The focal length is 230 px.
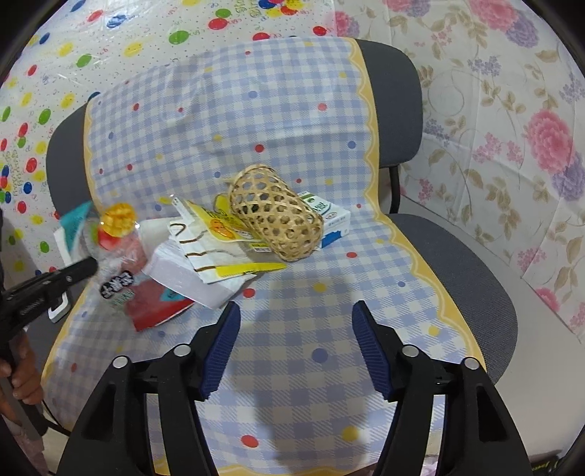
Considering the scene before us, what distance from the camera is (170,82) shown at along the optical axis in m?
0.27

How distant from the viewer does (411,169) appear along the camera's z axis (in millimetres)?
497

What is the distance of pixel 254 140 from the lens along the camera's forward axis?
0.34 metres

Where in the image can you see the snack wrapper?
(110,253)

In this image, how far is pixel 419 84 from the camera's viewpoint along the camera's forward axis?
11.75 inches

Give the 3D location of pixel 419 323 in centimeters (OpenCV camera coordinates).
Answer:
(13.2, 7.8, 20.4)

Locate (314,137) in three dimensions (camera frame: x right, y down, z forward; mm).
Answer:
(33, -190, 346)

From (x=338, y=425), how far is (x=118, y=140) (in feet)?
1.72

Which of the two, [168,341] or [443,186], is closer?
[168,341]

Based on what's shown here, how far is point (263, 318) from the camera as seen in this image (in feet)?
0.75

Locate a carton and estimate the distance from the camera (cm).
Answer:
(331,220), 31.6 cm

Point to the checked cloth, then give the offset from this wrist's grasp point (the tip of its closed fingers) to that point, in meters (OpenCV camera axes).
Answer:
[293,128], offset (-0.004, -0.238, 0.209)

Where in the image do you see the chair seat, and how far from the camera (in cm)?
[329,352], 19.4 cm

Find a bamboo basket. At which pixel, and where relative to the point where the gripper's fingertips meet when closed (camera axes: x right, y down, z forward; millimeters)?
(276, 218), offset (-23, -73, 133)

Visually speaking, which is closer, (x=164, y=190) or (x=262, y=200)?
(x=262, y=200)

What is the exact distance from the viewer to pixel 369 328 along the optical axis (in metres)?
0.09

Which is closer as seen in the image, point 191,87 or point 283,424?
point 283,424

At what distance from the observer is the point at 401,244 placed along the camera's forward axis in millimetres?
313

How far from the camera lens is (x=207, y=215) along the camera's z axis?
0.29 metres

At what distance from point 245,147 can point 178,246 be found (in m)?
0.21

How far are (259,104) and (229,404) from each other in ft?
1.33

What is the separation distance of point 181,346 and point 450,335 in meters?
0.24
